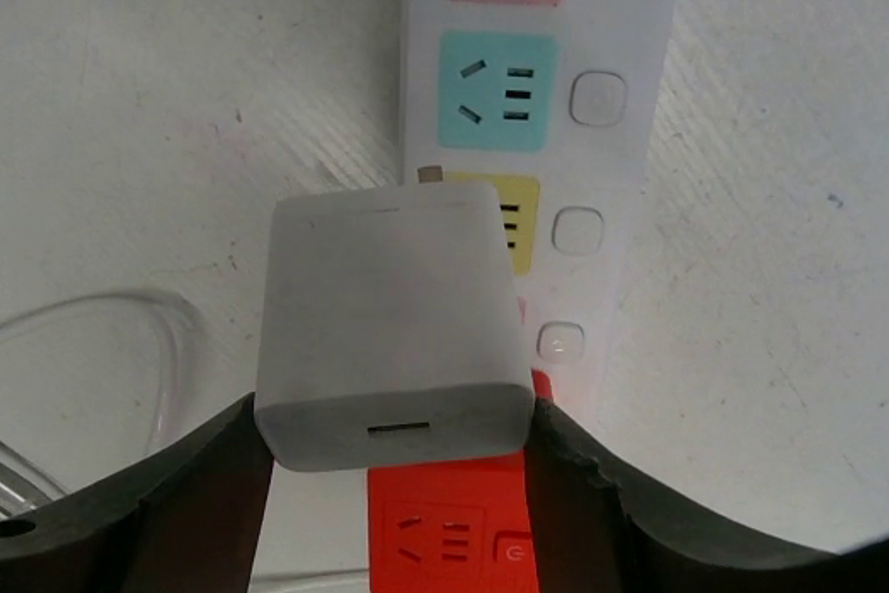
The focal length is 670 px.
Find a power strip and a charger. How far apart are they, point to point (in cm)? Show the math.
Power strip: at (539, 16), depth ≈ 19.0 cm
Charger: at (395, 365), depth ≈ 12.5 cm
Difference in the image plane ≈ 10.4 cm
Depth difference = 19.0 - 12.5 = 6.5 cm
Distance = sqrt(difference in the image plane^2 + depth difference^2) = sqrt(10.4^2 + 6.5^2) = 12.3 cm
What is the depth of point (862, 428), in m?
0.28
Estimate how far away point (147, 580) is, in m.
0.08
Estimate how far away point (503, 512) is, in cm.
20.0
